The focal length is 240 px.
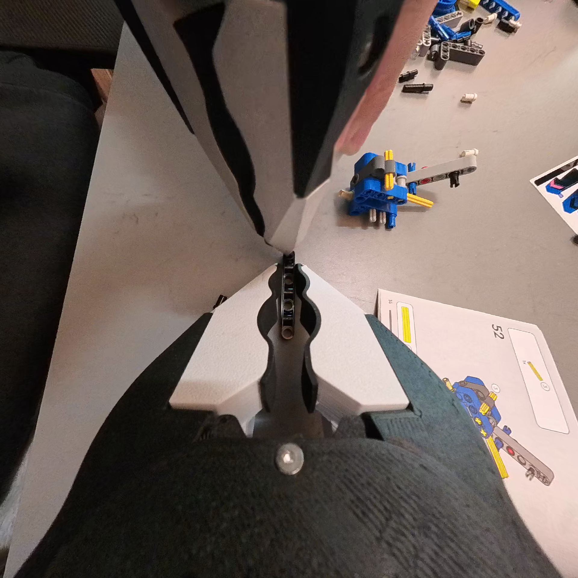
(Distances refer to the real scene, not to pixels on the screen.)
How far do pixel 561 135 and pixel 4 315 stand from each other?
43.2 cm

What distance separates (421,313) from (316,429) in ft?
0.302

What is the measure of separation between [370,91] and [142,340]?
0.155 m

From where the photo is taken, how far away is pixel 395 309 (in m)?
0.149

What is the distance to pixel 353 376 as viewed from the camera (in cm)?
7.1

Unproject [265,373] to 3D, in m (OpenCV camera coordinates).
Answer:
(-0.007, 0.025, 0.071)

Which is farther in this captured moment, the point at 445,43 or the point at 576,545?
the point at 445,43

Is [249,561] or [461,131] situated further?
[461,131]

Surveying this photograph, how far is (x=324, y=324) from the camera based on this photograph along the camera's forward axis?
3.52 inches

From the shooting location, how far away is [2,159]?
154mm

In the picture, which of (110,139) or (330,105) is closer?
(330,105)

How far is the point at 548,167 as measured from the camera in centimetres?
19.2

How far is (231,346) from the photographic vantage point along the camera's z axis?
0.080m

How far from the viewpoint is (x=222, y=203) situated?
0.545 ft

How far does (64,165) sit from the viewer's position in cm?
17.8

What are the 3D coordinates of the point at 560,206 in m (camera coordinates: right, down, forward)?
(0.204, -0.062, 0.182)

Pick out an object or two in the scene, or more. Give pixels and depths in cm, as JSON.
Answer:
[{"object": "open instruction booklet", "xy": [469, 359], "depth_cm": 13.8}]

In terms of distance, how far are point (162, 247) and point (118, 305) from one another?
0.140 ft
